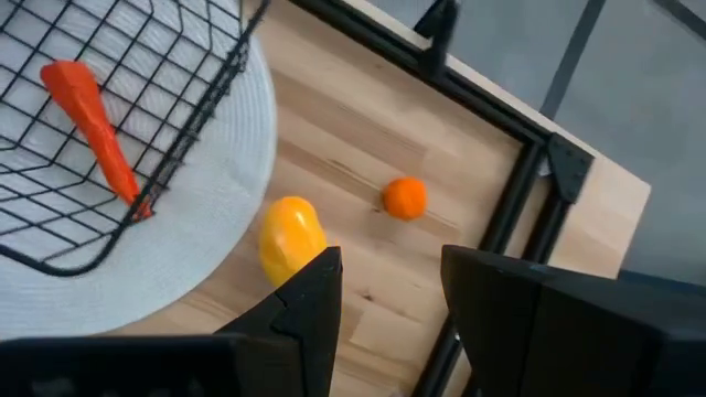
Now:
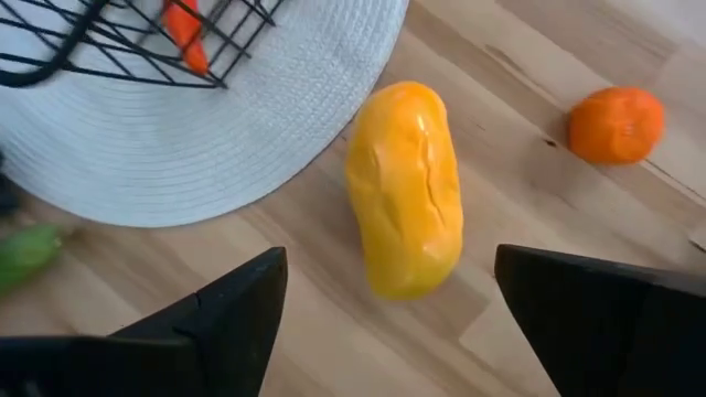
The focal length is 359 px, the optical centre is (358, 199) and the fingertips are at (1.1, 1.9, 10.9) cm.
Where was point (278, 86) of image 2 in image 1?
[195, 205]
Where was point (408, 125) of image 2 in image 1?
[295, 225]
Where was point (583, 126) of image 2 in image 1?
[390, 200]
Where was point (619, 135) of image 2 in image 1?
[406, 204]
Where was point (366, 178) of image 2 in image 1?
[277, 261]
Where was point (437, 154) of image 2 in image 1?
[315, 238]
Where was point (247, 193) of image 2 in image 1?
[185, 285]
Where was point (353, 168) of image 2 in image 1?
[266, 256]
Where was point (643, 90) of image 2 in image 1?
[413, 178]
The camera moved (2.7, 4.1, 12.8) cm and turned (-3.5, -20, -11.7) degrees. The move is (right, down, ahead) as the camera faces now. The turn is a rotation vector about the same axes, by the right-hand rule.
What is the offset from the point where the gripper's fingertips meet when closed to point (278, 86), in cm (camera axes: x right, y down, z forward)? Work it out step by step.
Same point in image 1: (195, 205)
Lens distortion: small
Corrected for the turn = (195, 205) rotated by (3.5, 20, 11.7) degrees = (333, 165)
Shift in y = 165 - 86 = 79 px
Pixels from centre = 165 - 199 = -34 px
Depth = (focal length × move down - pixels from centre × move ahead) / shift = (359 × 4.1 - (-34) × 12.8) / 79 = (1471.9 - (-435.2)) / 79 = 1907.1 / 79 = 24.1 cm
Right of the camera = (x - centre x) × depth / focal length = (278 - 358) × 24.1 / 359 = -5.4 cm
Down from the camera = (y - centre y) × depth / focal length = (86 - 199) × 24.1 / 359 = -7.6 cm
From the fingertips = (right, down, depth) - fingertips = (-5.4, -7.6, 24.1) - (1.1, 1.9, 10.9) = (-6.5, -9.5, 13.2) cm
Would the fingertips close on that exact spot? no
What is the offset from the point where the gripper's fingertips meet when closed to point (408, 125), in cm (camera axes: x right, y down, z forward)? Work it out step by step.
Same point in image 1: (295, 225)
Lens distortion: small
Corrected for the turn = (295, 225) rotated by (3.5, 20, 11.7) degrees = (419, 203)
Shift in y = 203 - 125 = 78 px
Pixels from centre = 203 - 199 = 4 px
Depth = (focal length × move down - pixels from centre × move ahead) / shift = (359 × 4.1 - 4 × 12.8) / 78 = (1471.9 - 51.2) / 78 = 1420.7 / 78 = 18.2 cm
Right of the camera = (x - centre x) × depth / focal length = (408 - 358) × 18.2 / 359 = 2.5 cm
Down from the camera = (y - centre y) × depth / focal length = (125 - 199) × 18.2 / 359 = -3.8 cm
From the fingertips = (right, down, depth) - fingertips = (2.5, -3.8, 18.2) - (1.1, 1.9, 10.9) = (1.4, -5.7, 7.3) cm
Would the fingertips close on that exact spot? no
